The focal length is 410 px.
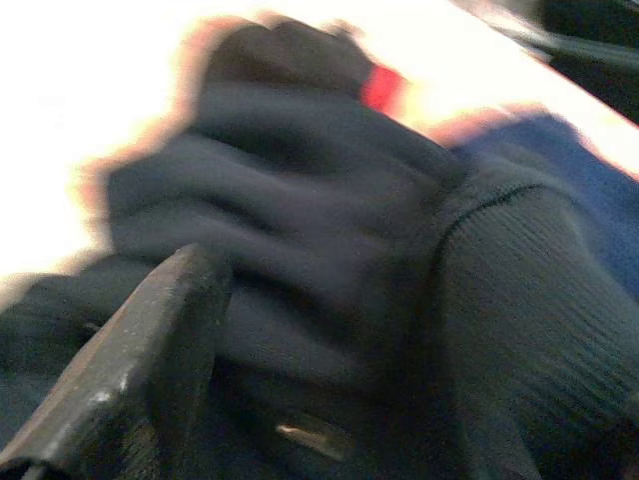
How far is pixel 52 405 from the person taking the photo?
54 mm

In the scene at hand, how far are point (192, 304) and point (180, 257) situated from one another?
0.65 inches

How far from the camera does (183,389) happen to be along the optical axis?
6.9 cm

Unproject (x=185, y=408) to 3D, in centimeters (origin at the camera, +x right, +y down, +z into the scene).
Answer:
(-2.4, 2.9, 7.0)

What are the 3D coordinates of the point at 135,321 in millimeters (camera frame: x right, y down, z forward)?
(-30, 13, 65)

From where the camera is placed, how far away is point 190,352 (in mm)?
71

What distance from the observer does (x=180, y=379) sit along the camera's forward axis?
2.67 inches

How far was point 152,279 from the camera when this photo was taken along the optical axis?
0.077m

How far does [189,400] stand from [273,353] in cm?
2.5

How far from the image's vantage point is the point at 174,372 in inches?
2.58

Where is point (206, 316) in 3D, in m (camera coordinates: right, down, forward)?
(-0.022, 0.014, 0.079)

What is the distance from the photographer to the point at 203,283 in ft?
0.262

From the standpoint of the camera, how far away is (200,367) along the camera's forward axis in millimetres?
77

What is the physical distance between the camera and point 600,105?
0.277 meters
